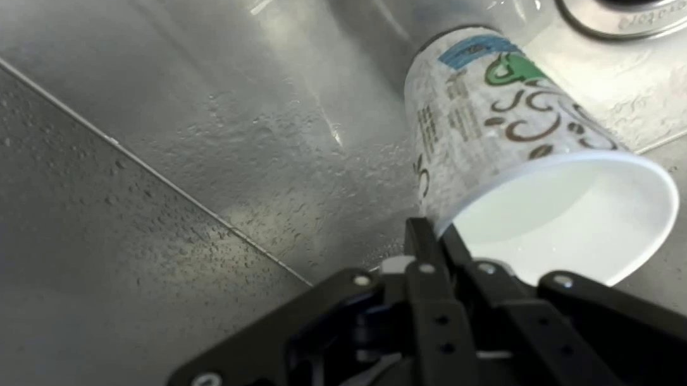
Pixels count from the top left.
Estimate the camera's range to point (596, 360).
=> around 8.5 cm
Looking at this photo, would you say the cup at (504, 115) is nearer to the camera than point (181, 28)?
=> yes
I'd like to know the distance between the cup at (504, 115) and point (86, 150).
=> around 18.7 cm
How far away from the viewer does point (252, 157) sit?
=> around 25.8 cm
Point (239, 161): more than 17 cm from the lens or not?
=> yes
